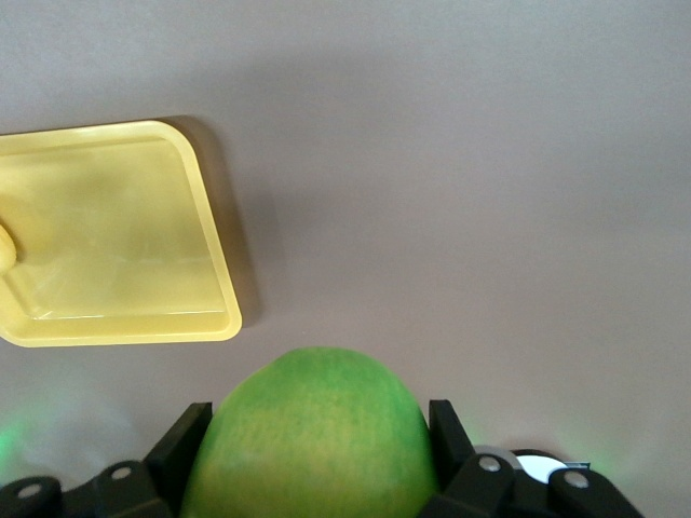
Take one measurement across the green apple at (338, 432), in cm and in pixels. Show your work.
Physical span: about 6.3 cm
Endpoints: (207, 432), (427, 432)
Span in pixels = 427 - 207 = 220 px
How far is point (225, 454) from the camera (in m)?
0.104
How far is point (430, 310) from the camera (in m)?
0.501
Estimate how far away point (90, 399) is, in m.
0.634
